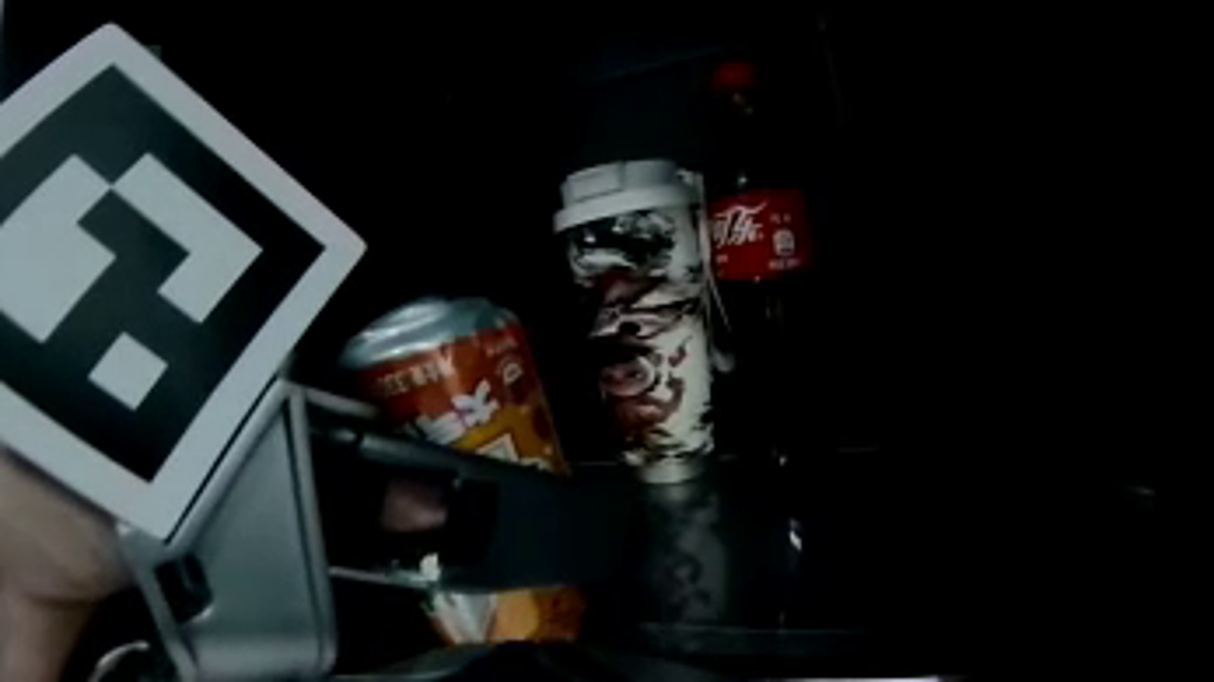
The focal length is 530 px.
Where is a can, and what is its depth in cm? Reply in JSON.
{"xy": [627, 222], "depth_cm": 27.4}
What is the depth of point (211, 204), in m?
0.075
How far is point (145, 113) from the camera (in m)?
0.067
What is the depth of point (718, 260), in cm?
28.8
